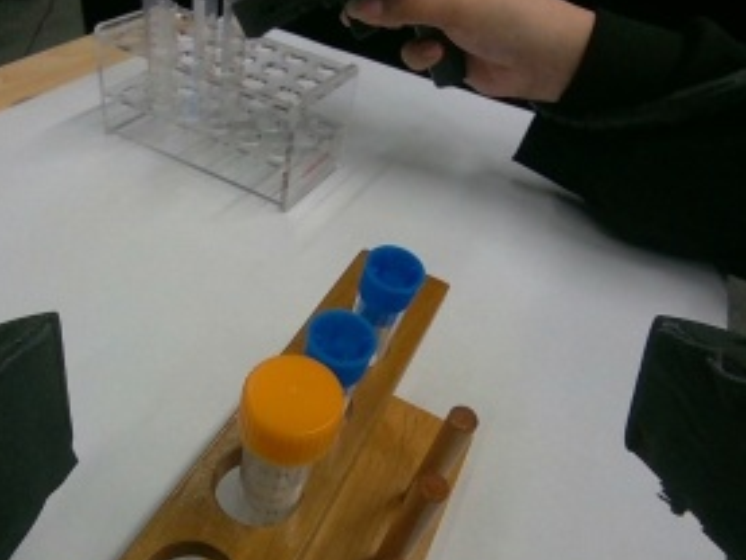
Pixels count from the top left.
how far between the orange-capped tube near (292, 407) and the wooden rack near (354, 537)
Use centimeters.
11.8 cm
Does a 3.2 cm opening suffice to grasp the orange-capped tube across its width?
yep
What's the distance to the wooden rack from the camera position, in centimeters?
21.3 cm
